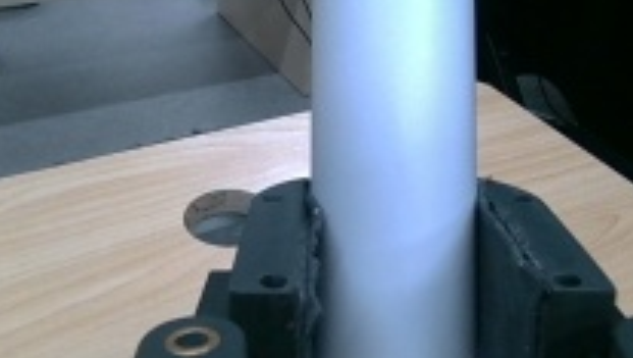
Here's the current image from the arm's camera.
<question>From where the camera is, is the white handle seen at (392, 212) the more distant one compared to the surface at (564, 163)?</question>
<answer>Nope</answer>
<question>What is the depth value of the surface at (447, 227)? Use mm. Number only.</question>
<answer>91</answer>
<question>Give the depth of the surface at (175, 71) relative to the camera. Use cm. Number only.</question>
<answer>179.6</answer>
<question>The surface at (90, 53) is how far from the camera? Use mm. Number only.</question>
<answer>1842</answer>
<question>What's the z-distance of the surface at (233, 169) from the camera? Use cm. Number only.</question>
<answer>40.7</answer>
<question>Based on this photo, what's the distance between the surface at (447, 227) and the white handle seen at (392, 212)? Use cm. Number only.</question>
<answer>0.8</answer>
